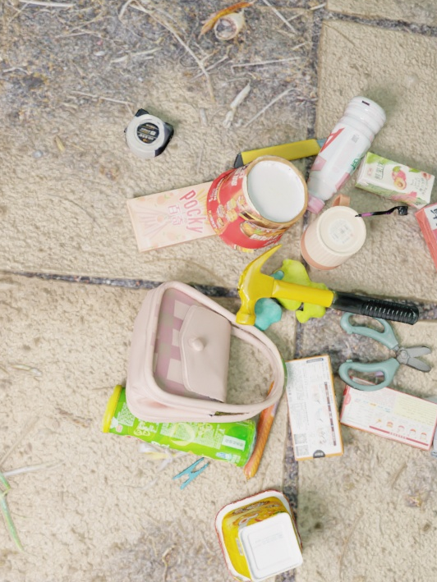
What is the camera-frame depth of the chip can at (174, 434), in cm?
109.7
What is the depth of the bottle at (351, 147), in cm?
121.5
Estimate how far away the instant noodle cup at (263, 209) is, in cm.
114.0
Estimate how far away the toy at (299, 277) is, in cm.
118.8
